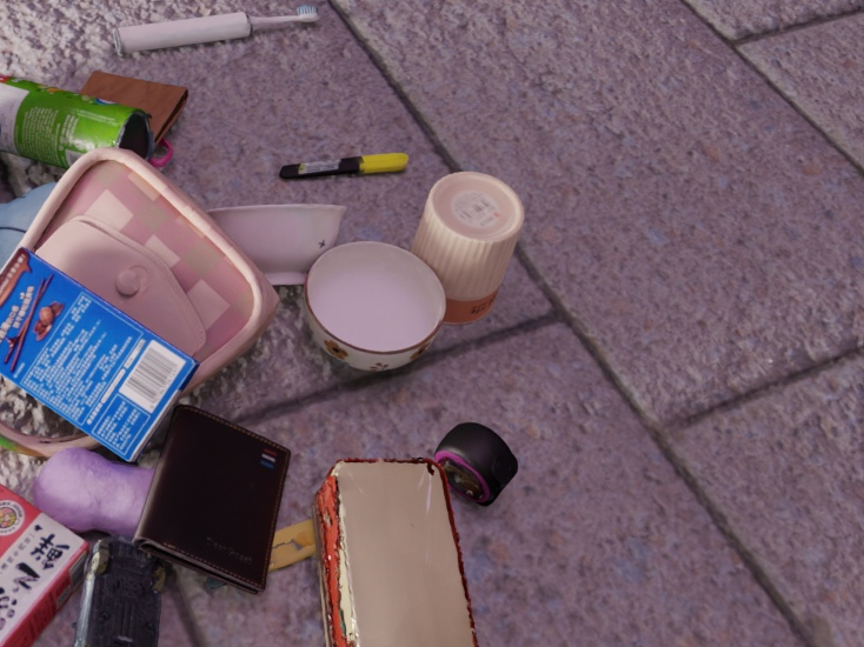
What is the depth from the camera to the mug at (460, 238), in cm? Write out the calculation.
Edges: (494, 177), (444, 321)
Actual size across the view ≈ 12.9 cm
Size in the image = sqrt((494 - 444)^2 + (321 - 177)^2) = 152 px
Focal length ≈ 1080 px
Depth = focal length * actual size / size in the image = 1080 * 12.9 / 152 = 91.7 cm
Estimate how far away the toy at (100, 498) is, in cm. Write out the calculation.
Edges: (34, 479), (143, 511)
Actual size across the view ≈ 8.0 cm
Size in the image = sqrt((143 - 34)^2 + (511 - 479)^2) = 114 px
Depth = focal length * actual size / size in the image = 1080 * 8.0 / 114 = 75.8 cm
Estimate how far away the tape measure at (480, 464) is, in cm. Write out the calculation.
Edges: (444, 435), (506, 486)
Actual size across the view ≈ 5.9 cm
Size in the image = sqrt((506 - 444)^2 + (486 - 435)^2) = 80 px
Depth = focal length * actual size / size in the image = 1080 * 5.9 / 80 = 79.7 cm
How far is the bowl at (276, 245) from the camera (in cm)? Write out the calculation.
Edges: (208, 212), (345, 212)
Actual size across the view ≈ 11.4 cm
Size in the image = 345 - 208 = 137 px
Depth = focal length * actual size / size in the image = 1080 * 11.4 / 137 = 89.9 cm
